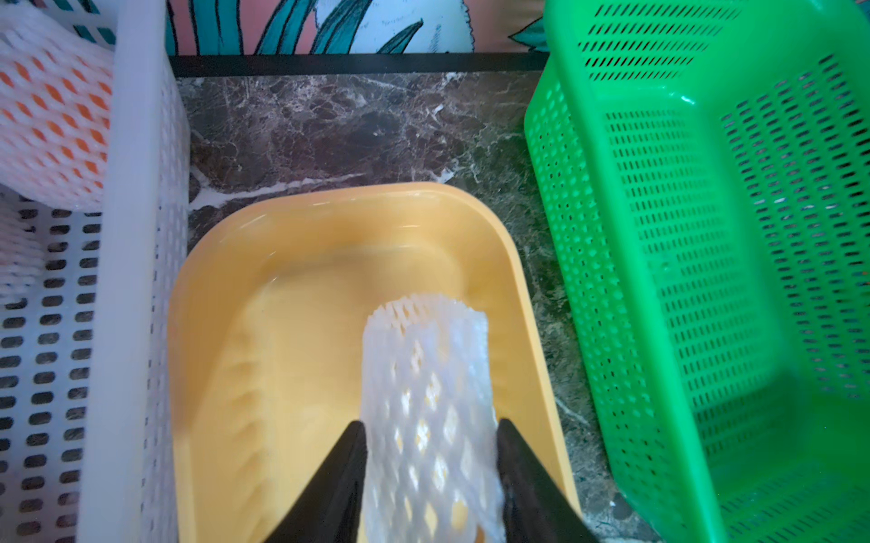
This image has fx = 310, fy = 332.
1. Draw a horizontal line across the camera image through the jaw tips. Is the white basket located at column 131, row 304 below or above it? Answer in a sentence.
The white basket located at column 131, row 304 appears above the jaw tips in the camera image.
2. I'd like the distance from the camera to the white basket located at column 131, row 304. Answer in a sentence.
From the viewpoint of this photo, the white basket located at column 131, row 304 is 91 mm away.
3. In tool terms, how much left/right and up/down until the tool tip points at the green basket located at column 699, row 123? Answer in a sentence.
For the TCP to aim directly at the green basket located at column 699, row 123, the required in-plane correction is 266 mm right and 68 mm up.
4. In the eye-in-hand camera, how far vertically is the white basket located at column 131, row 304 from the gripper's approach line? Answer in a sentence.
The vertical component of the white basket located at column 131, row 304's offset from the gripper axis, in the wrist image, is 36 mm up.
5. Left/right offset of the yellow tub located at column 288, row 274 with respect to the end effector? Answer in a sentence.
The lateral shift required before the jaws line up with the yellow tub is 87 mm left.
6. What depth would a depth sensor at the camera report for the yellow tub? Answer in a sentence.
The estimated depth of the yellow tub from the camera is 191 mm.
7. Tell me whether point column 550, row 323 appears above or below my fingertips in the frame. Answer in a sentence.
In the frame, point column 550, row 323 is above the fingertips.
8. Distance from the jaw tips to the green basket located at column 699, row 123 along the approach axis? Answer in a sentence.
Ignoring sideways offset, the green basket located at column 699, row 123 is ahead of the fingertips along the approach axis by 260 mm.
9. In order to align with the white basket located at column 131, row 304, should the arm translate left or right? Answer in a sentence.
Relative to the gripper, the white basket located at column 131, row 304 is on the left.
